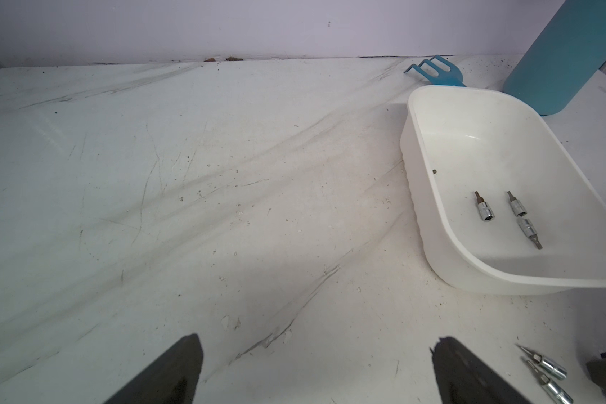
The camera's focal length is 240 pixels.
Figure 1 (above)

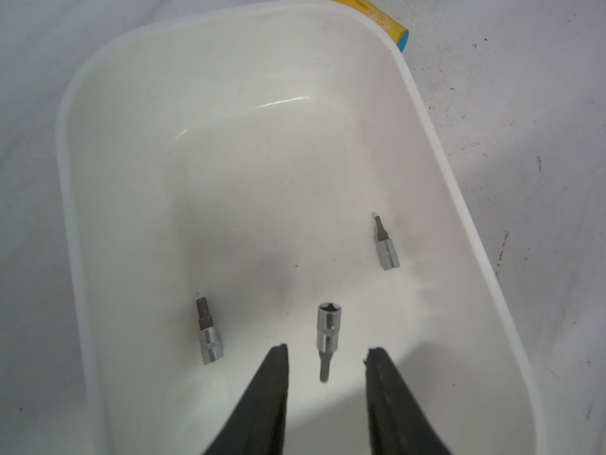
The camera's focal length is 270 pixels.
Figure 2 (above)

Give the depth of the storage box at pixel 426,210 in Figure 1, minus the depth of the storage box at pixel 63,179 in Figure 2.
13.1 cm
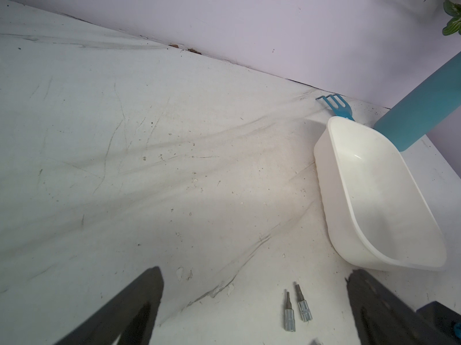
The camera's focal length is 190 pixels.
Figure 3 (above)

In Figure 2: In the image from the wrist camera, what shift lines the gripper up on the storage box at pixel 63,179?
Left by 11.0 cm, up by 4.7 cm
